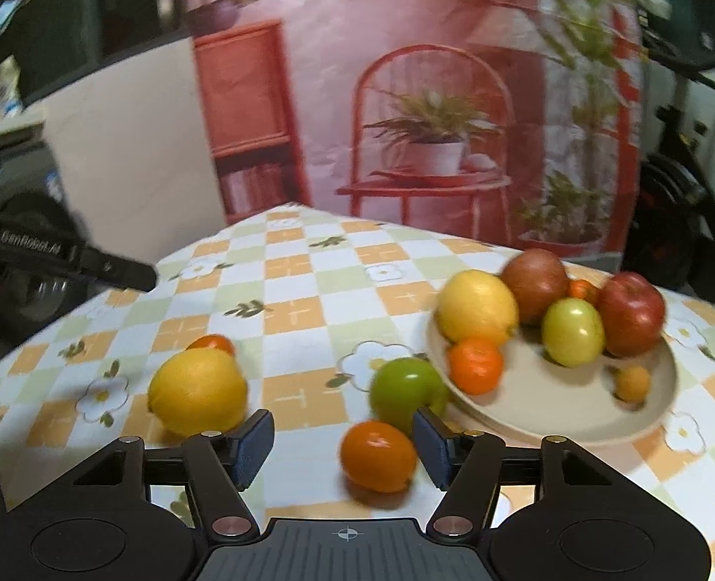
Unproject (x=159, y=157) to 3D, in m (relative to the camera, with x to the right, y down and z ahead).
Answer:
(-0.627, -0.444, 1.036)

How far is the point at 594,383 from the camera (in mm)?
221

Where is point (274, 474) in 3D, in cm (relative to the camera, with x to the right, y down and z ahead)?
(-4.7, 10.4, 19.1)

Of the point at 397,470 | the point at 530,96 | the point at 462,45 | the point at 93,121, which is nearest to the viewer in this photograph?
the point at 397,470

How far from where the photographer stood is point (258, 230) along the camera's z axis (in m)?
0.57

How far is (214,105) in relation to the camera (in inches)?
28.98

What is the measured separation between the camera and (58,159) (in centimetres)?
93.1

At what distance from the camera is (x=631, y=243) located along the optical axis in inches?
42.60

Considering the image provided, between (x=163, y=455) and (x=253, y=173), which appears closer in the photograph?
(x=163, y=455)

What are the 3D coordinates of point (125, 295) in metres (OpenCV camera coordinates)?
(-0.297, 0.000, 0.418)

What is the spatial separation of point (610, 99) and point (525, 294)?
1017mm

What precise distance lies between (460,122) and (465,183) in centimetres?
16.0

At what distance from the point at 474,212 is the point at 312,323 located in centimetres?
75.9

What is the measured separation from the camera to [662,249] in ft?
3.11

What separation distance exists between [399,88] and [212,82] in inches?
16.64

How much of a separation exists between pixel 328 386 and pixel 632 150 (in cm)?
120.9

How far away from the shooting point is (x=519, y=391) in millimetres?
227

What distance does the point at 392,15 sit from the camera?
2.265ft

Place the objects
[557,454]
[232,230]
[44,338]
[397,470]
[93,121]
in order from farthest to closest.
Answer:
1. [93,121]
2. [232,230]
3. [44,338]
4. [397,470]
5. [557,454]

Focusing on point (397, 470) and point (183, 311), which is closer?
point (397, 470)

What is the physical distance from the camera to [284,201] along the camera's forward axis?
34.27 inches

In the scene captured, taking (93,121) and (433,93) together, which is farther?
(93,121)

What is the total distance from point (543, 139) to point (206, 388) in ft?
3.33
